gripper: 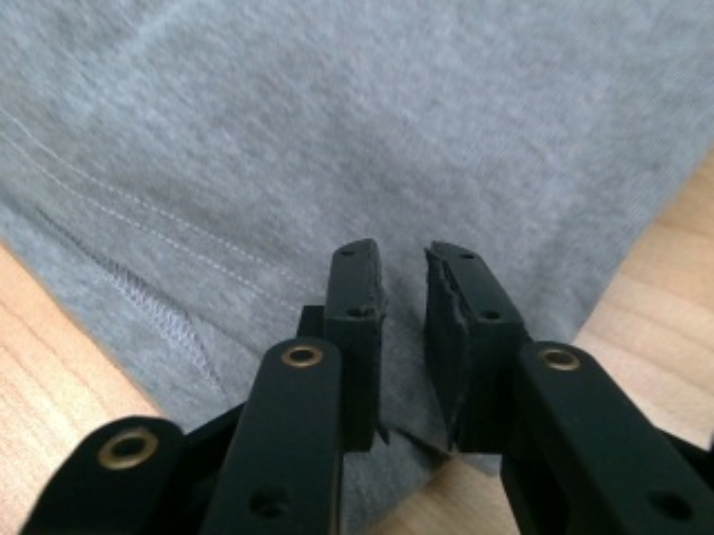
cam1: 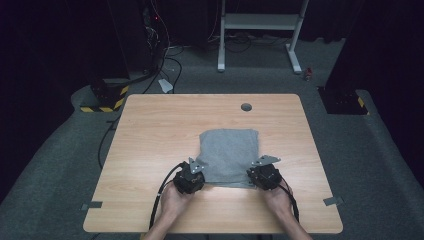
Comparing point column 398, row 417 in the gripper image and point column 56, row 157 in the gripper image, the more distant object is point column 56, row 157 in the gripper image.
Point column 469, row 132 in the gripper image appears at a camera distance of 4.7 inches.
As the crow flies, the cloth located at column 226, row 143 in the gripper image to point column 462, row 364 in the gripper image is 2.9 inches.
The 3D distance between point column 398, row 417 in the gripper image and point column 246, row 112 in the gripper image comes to 3.0 inches.
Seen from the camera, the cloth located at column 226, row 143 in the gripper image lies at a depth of 4.4 inches.
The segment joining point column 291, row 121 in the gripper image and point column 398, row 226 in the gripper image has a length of 1.4 inches.
